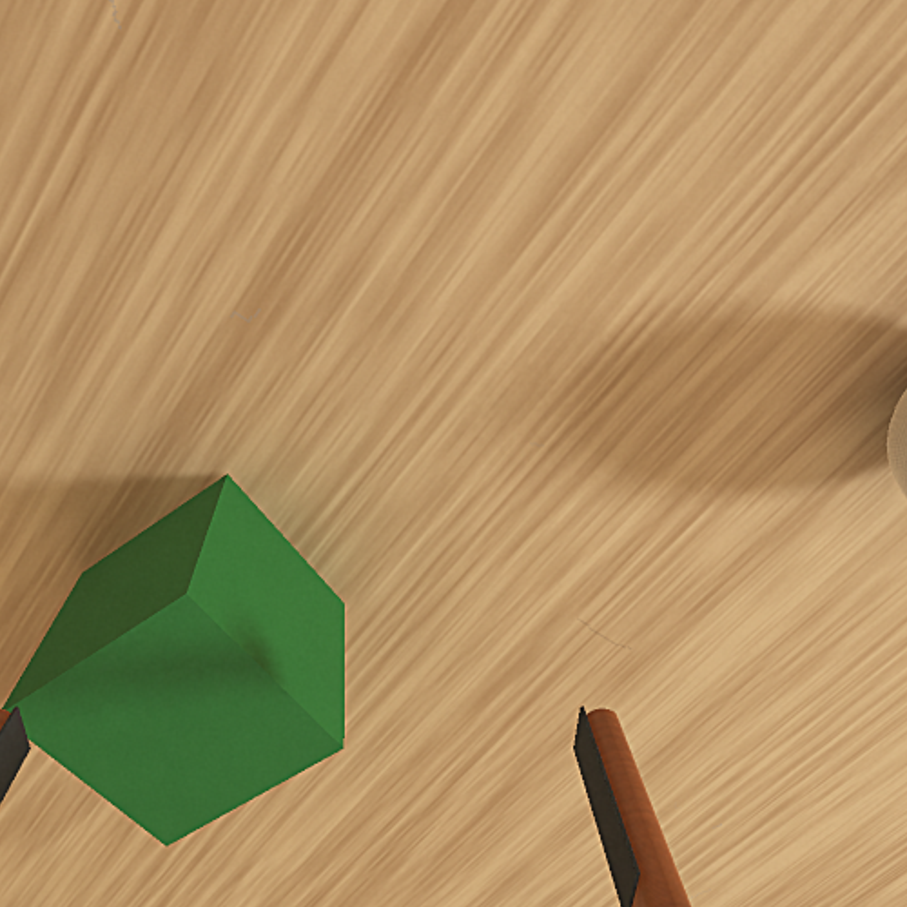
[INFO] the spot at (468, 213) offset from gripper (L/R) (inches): 1.3 to the right
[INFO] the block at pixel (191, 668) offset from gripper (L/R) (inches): 1.0 to the left
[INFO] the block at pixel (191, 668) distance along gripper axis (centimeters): 1.8
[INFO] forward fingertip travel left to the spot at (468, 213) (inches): 2.9
